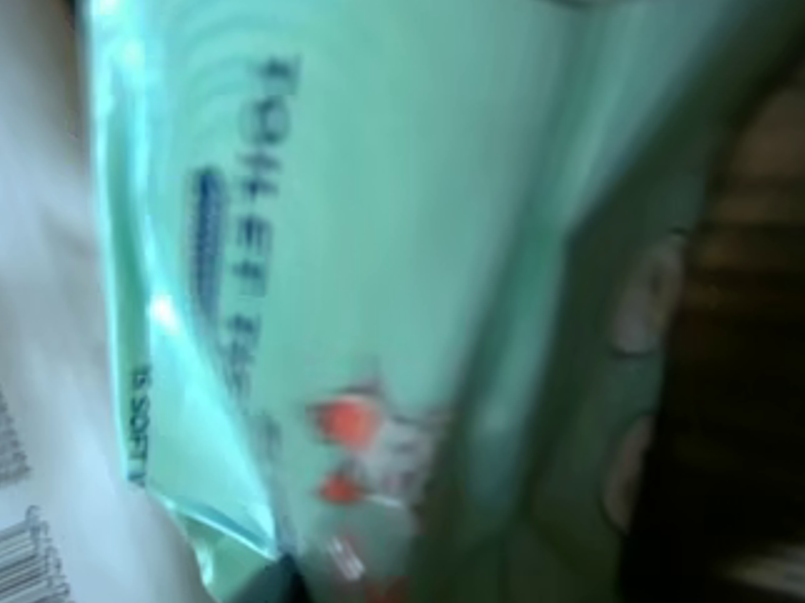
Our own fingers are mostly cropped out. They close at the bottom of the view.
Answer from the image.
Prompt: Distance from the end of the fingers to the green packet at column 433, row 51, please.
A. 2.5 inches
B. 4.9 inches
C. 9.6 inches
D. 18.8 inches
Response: A. 2.5 inches

